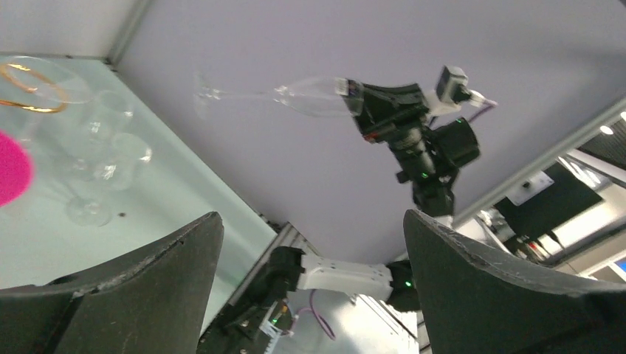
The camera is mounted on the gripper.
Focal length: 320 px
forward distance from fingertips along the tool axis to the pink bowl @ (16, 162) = 55 millimetres
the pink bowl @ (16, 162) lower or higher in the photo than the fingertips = higher
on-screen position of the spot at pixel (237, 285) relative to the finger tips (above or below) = below
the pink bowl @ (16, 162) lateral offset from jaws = left 188 millimetres
